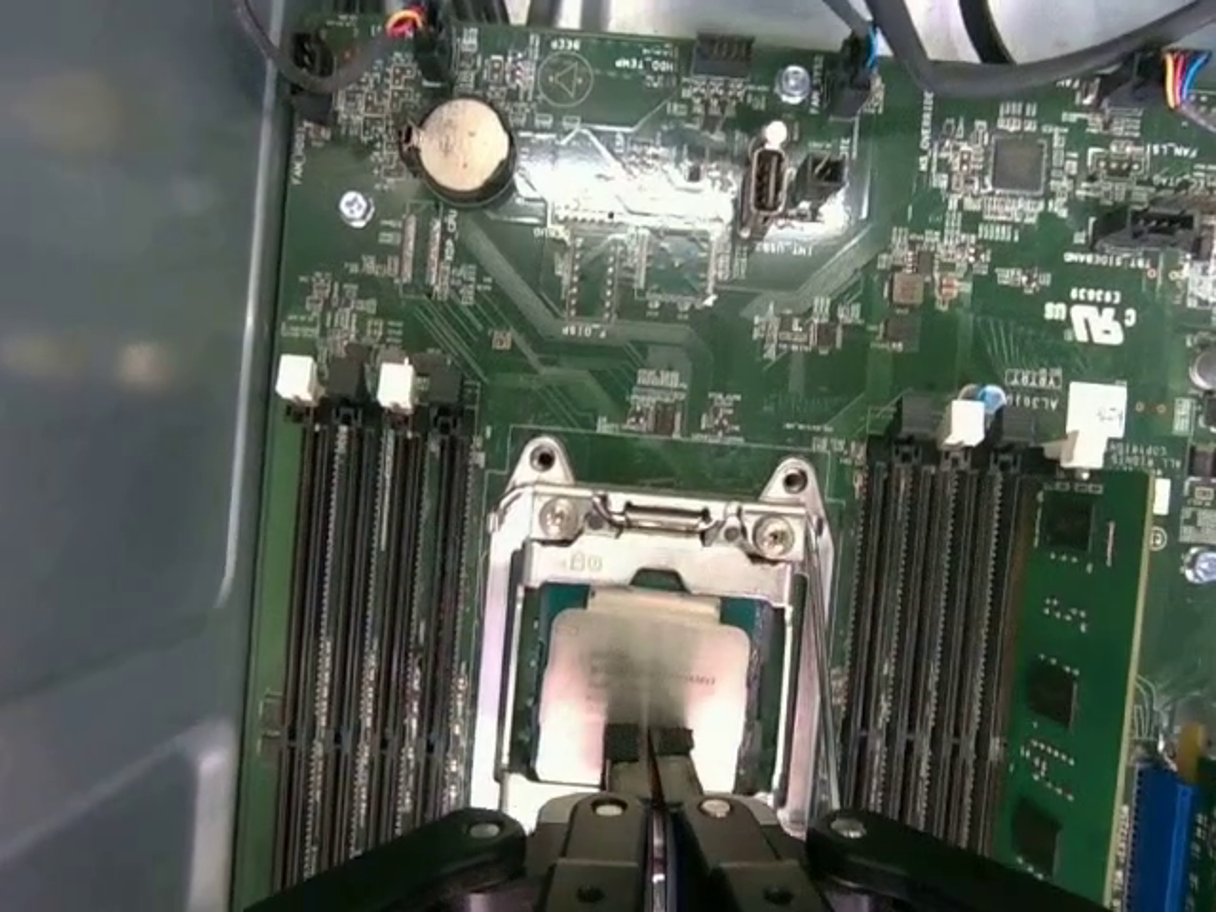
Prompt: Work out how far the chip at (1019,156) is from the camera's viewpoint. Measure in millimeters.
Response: approx. 166mm

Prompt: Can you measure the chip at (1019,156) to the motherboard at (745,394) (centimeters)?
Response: approx. 8.1cm

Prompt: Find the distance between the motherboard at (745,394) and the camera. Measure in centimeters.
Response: approx. 16.7cm

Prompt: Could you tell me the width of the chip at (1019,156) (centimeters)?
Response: approx. 1.1cm

